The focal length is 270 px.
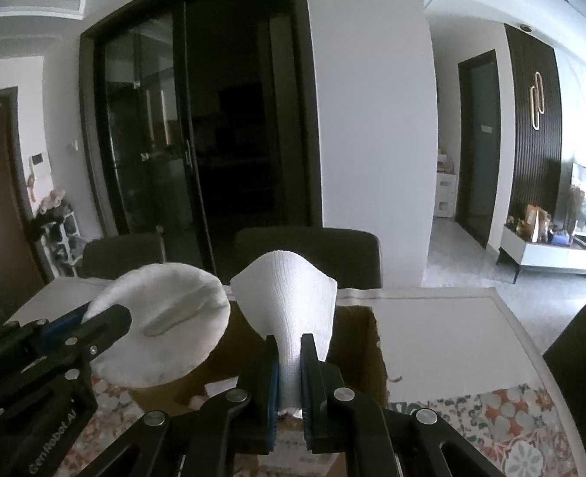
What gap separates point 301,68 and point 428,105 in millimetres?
642

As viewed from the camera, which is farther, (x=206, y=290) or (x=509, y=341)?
(x=509, y=341)

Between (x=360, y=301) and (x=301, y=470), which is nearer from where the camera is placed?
(x=301, y=470)

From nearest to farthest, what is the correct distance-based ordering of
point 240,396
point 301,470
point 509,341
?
point 240,396, point 301,470, point 509,341

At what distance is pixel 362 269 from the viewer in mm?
594

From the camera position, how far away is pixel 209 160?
150.6 cm

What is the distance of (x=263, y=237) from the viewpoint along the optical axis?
651 mm

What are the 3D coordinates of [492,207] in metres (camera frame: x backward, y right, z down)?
(-2.247, 2.083, -0.398)

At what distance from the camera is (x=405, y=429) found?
5.7 centimetres

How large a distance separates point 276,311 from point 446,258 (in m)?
2.537

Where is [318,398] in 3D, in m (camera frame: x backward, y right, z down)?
(-0.073, 0.008, 0.049)

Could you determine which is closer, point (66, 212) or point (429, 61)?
point (429, 61)

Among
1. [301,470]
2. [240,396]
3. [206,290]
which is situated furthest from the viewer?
[301,470]

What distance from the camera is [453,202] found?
3.080 m

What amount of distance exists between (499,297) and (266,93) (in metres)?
1.420

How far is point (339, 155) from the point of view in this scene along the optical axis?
1.261 m

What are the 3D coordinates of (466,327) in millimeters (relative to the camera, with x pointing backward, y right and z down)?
(-426, 341, 162)

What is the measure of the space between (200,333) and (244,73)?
5.065 ft

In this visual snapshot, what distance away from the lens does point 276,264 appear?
0.459 feet

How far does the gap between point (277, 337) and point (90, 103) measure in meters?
2.121

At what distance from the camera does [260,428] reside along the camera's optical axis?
0.061 meters

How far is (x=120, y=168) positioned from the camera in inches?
61.72

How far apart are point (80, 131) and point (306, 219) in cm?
173.3
